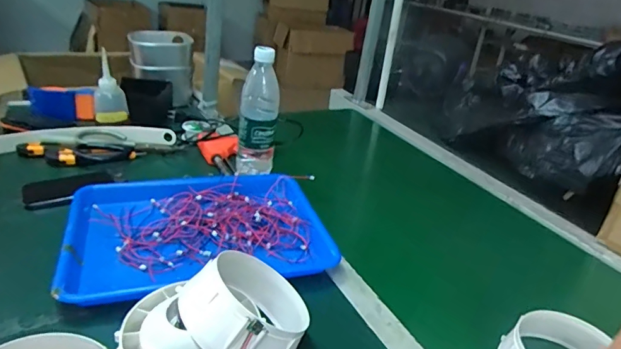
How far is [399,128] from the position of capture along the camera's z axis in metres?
1.111

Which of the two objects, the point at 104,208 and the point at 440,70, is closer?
the point at 104,208

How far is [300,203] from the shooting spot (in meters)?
0.698

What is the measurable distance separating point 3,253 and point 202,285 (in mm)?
284

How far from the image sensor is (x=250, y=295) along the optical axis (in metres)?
0.437

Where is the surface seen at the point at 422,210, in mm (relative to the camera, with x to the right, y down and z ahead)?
(273, 89, 1076)

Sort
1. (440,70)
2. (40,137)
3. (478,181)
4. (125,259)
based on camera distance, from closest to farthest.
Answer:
(125,259)
(40,137)
(478,181)
(440,70)

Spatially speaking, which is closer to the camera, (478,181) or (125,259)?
(125,259)

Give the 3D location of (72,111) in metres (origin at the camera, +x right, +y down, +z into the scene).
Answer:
(-0.506, -0.135, 0.936)

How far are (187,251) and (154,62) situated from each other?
588 mm

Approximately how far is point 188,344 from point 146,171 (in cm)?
48.8

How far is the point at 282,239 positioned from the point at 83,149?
0.410 metres

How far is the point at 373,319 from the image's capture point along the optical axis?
1.695ft

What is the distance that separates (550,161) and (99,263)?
28.67 inches

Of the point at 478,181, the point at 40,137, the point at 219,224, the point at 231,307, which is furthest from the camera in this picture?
the point at 478,181

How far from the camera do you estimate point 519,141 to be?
33.51 inches

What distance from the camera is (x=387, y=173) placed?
1.175 meters

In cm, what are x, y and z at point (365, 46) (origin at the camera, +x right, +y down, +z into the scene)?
(15.0, -34.8, 119.5)

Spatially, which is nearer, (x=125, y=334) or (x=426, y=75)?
(x=125, y=334)

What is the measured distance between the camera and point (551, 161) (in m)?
0.769

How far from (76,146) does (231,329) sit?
1.809 feet

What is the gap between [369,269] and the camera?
3.606 feet

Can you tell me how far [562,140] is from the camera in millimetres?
753
